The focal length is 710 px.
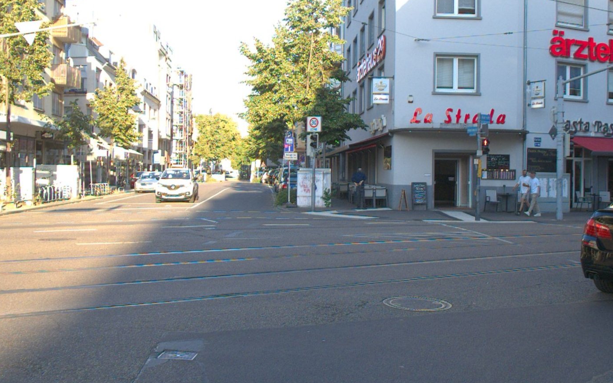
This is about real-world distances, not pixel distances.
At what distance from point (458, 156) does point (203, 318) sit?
26586 mm

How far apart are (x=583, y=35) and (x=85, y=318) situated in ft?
98.3

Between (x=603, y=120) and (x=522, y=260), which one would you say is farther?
(x=603, y=120)

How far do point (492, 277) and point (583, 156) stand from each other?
2431cm

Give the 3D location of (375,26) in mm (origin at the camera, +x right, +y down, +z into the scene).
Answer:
(3512, -7961, 35873)

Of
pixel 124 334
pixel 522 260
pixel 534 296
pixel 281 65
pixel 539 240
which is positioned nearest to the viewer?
pixel 124 334

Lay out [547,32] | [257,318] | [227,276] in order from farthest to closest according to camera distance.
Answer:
[547,32] → [227,276] → [257,318]

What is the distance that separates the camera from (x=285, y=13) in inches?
1273

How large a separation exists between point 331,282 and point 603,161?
26.7 metres

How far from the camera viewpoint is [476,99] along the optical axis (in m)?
30.3

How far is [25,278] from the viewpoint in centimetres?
955

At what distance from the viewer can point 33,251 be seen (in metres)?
12.9

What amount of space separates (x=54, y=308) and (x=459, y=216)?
71.2ft

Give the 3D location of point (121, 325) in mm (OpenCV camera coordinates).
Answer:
(-1771, 1220, 6856)

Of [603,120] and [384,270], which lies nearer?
[384,270]

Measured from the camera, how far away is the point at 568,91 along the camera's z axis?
31940 millimetres

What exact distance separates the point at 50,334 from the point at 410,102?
25.1 metres

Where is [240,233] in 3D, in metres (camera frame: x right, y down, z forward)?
(-1.62, 0.97, 17.50)

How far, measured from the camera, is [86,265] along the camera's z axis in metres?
11.2

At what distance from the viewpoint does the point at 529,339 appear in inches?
258

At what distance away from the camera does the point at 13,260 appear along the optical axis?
11.6 meters

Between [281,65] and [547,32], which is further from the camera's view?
[281,65]

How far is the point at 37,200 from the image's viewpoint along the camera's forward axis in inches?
1177
